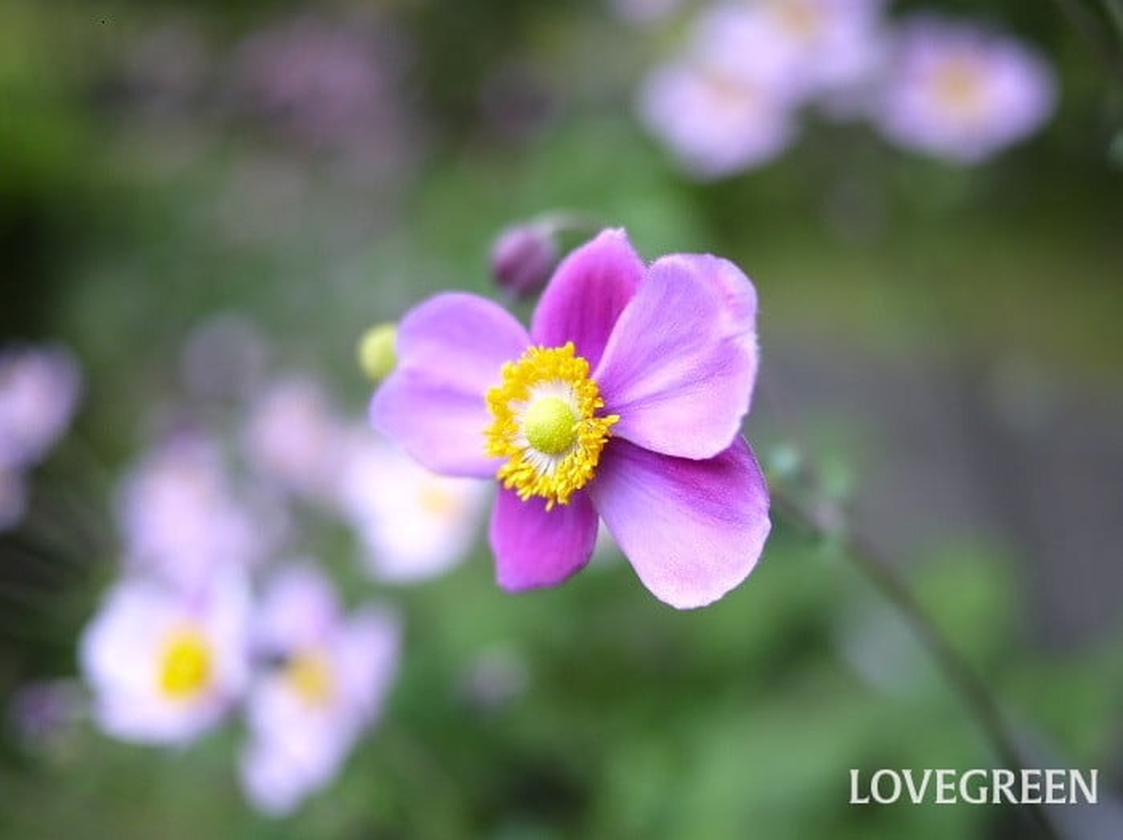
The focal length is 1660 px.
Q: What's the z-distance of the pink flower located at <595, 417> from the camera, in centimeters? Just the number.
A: 23.2
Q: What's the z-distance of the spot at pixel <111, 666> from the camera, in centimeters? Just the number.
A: 38.1
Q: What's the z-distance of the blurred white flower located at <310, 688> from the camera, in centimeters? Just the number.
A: 36.6
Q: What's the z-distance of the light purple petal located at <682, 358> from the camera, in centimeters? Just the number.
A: 22.0
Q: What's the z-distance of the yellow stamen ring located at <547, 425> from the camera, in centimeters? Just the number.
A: 22.6
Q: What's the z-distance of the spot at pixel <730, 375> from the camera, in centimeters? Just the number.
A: 21.4
